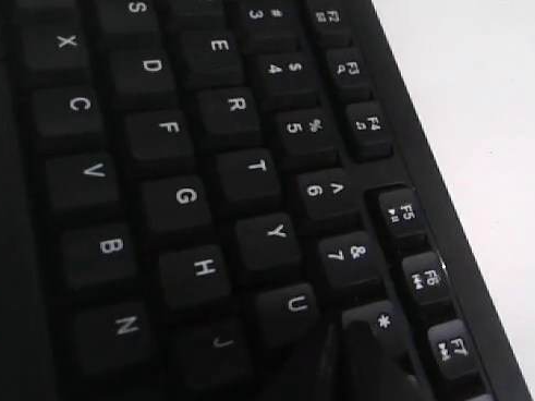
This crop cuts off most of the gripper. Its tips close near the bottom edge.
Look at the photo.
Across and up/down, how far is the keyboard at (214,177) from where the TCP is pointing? Left 3.1cm, then up 4.1cm
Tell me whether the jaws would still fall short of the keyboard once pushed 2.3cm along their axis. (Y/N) Y
